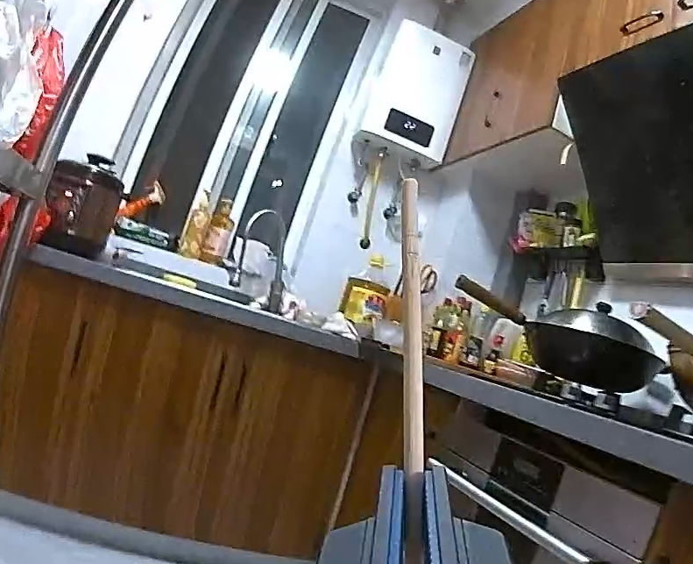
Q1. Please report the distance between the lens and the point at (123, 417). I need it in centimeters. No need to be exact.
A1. 136 centimeters

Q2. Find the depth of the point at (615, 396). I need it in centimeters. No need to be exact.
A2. 113 centimeters

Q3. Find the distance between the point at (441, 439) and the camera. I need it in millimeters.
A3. 1104 millimeters

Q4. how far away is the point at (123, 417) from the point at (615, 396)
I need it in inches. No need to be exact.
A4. 50 inches

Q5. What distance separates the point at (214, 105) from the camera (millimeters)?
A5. 2121 millimeters

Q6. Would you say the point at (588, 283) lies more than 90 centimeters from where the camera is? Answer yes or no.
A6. yes

